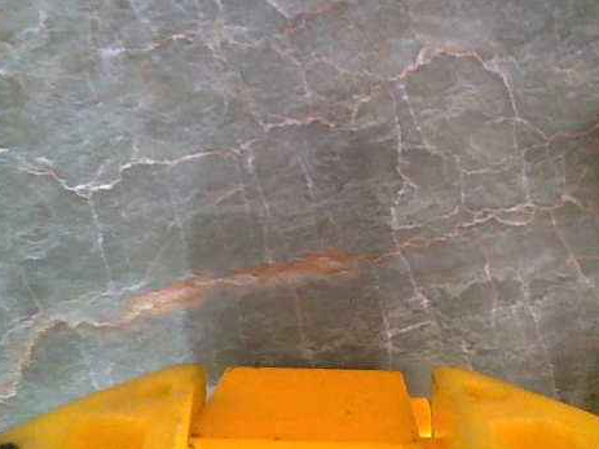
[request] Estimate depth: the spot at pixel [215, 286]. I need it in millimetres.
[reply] 117
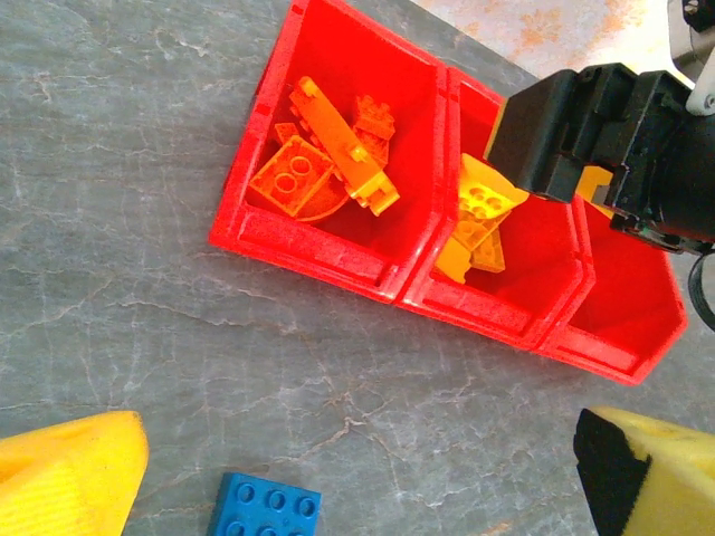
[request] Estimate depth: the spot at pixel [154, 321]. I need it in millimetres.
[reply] 237
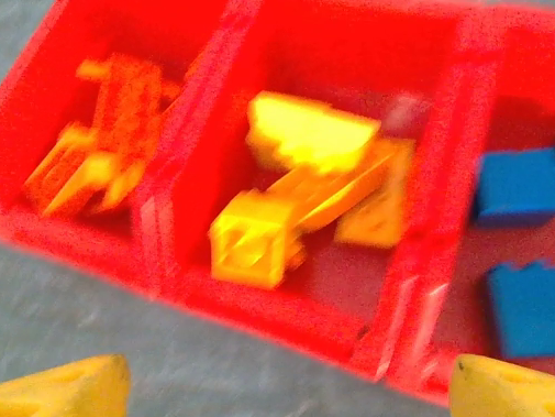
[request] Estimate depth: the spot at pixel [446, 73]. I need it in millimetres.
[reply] 192
